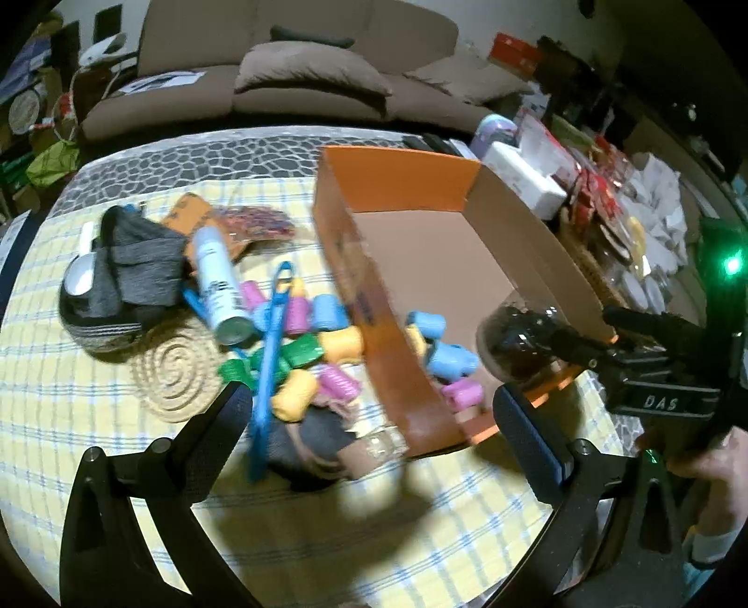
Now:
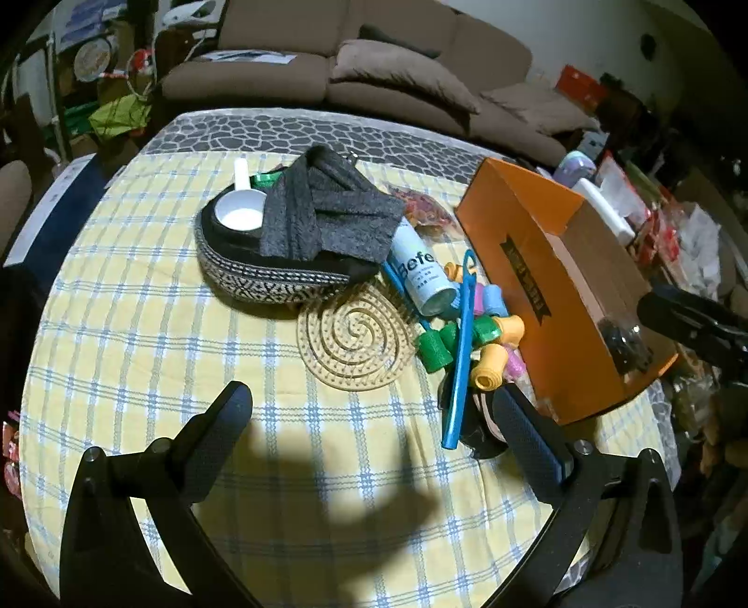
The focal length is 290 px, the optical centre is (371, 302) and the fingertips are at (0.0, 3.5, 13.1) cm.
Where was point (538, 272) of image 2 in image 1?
[361, 275]
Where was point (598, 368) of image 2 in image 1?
[419, 385]
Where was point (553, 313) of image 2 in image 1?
[378, 322]
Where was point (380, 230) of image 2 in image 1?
[158, 274]
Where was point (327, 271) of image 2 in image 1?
[121, 322]
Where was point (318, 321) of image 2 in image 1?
[143, 361]
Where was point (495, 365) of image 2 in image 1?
[288, 396]
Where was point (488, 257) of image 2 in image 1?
[334, 260]
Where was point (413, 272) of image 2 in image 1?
[207, 304]
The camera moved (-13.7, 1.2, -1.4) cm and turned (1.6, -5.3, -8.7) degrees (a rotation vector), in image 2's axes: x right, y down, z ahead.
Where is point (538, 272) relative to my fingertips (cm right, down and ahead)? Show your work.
Match in image 1: (361, 275)
Lens distortion: too large to triangulate
Estimated depth ≈ 23.0 cm
Right of the camera ≈ 15.1 cm
Down from the camera ≈ -2.7 cm
Offset = (right, down, depth) − fingertips = (15.1, -2.7, 23.0) − (0.0, 3.5, 13.1) = (15.1, -6.2, 9.9) cm
Between the fingers? no
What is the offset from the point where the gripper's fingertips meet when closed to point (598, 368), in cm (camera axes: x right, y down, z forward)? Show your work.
Match in image 1: (419, 385)
Lens distortion: too large to triangulate
Estimated depth ≈ 16.6 cm
Right of the camera ≈ 17.3 cm
Down from the camera ≈ 5.0 cm
Offset = (right, down, depth) − fingertips = (17.3, 5.0, 16.6) − (0.0, 3.5, 13.1) = (17.3, 1.5, 3.5) cm
Between the fingers? no
